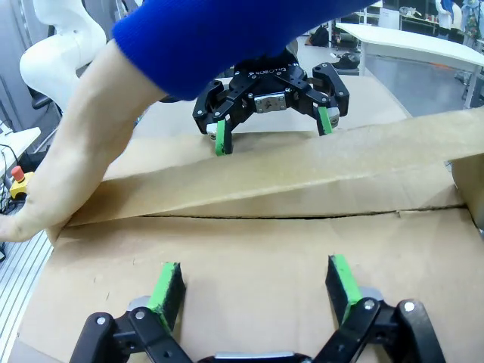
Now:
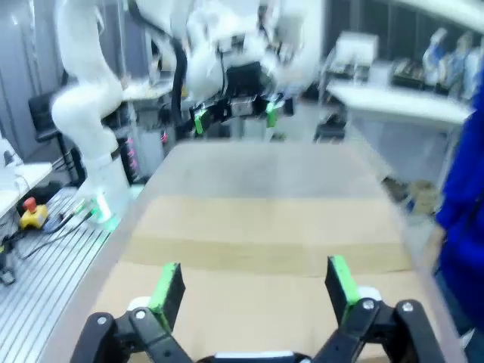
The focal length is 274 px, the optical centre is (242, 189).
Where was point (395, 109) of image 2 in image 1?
[413, 46]
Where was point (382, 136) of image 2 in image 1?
[396, 78]
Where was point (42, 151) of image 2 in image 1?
[44, 117]
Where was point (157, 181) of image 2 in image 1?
[143, 130]
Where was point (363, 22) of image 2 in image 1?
out of view
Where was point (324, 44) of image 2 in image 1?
out of view
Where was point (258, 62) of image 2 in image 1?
out of view
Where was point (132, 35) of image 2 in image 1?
out of view
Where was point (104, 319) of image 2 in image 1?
on the gripper
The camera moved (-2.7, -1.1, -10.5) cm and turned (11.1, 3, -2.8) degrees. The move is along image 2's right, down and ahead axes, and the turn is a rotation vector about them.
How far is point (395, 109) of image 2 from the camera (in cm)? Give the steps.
Match in image 1: (413, 46)
Lens distortion: too large to triangulate
Depth by eye ≈ 136.6 cm
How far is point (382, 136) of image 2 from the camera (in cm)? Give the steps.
Match in image 1: (396, 78)
Lens distortion: too large to triangulate
Depth by eye ≈ 348.5 cm
